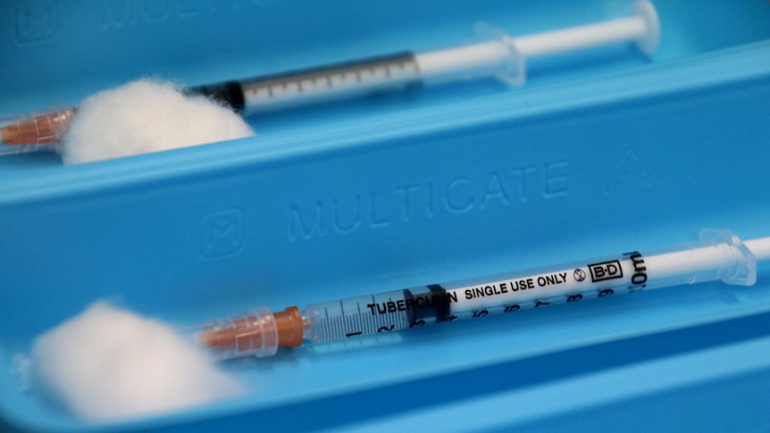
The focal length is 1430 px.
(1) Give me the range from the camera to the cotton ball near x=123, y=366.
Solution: Seen from the camera, the cotton ball near x=123, y=366 lies at a depth of 0.240 m.
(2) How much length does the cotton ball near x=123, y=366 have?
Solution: Measured along its longest side, the cotton ball near x=123, y=366 is about 0.035 m.
